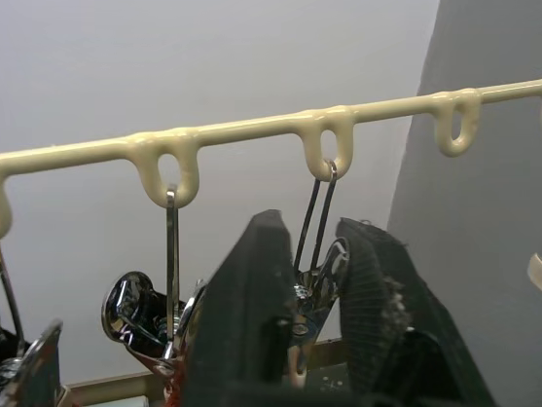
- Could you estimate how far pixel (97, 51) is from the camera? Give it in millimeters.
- 687 mm
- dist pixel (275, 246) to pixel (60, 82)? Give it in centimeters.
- 74.2 cm
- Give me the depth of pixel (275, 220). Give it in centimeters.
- 10.1 cm
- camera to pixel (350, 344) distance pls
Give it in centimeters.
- 7.7 cm
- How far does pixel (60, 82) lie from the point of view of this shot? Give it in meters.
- 0.687 m
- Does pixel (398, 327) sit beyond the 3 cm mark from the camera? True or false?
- true
